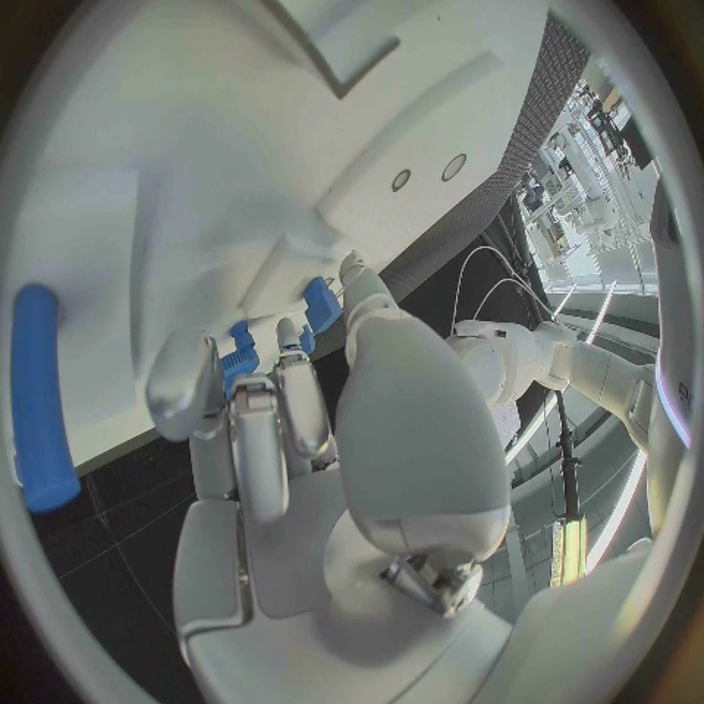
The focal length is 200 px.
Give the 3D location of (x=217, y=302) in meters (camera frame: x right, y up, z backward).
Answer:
(-0.068, 0.021, -0.092)

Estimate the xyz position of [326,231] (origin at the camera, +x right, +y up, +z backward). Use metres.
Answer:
(-0.011, 0.054, -0.102)

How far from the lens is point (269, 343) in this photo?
0.649 feet

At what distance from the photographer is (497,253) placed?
0.47 m

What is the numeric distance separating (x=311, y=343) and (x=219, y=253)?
160mm

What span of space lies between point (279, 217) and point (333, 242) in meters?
0.04

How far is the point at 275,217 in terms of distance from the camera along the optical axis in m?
0.07

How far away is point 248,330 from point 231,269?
0.228ft

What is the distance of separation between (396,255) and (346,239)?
111 mm

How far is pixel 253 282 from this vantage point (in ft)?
0.33

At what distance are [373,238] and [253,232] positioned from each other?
86mm

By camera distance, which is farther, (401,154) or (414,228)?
(414,228)

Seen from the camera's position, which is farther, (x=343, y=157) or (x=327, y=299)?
(x=327, y=299)

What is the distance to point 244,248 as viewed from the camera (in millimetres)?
76

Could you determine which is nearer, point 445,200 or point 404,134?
point 404,134

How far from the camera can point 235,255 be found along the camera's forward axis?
7.5 centimetres

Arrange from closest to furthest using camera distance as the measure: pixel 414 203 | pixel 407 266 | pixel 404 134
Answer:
1. pixel 404 134
2. pixel 414 203
3. pixel 407 266

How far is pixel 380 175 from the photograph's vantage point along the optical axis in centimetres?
7.7

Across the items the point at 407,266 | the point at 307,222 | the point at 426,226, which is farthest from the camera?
the point at 407,266

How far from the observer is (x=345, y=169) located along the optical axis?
0.07m

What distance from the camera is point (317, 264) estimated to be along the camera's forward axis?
11.7 cm

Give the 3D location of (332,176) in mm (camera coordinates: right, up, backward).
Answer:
(-6, 60, -72)

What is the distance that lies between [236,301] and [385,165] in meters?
0.10
